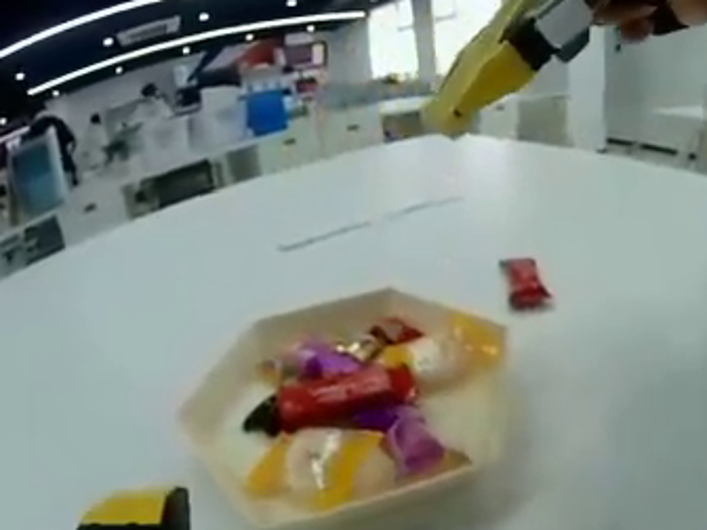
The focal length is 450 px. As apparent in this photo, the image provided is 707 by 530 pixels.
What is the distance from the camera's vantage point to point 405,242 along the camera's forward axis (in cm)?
54.1

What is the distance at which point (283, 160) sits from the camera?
99.33 inches

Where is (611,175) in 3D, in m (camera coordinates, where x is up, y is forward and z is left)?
(0.175, 0.709, -0.465)

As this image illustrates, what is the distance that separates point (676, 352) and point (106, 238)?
1091mm

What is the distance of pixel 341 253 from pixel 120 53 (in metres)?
6.595

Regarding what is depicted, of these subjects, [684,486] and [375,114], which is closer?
[684,486]

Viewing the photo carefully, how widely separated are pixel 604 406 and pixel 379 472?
0.474ft

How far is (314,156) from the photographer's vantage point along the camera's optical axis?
2602 mm

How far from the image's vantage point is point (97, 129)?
5216 millimetres

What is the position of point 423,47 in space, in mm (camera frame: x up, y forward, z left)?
(3053, 5640, -845)

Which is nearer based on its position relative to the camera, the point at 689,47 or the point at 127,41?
the point at 689,47

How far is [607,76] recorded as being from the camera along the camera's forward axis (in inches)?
171.11

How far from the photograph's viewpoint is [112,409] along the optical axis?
0.328 metres

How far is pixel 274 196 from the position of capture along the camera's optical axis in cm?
92.1

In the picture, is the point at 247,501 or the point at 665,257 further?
the point at 665,257

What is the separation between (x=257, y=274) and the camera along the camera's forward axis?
1.746 ft

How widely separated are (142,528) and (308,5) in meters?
7.102

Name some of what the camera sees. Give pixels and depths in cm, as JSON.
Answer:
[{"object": "red wrapper", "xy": [339, 396], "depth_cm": 25.2}, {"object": "hexagonal tray", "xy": [215, 419], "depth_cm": 27.6}]
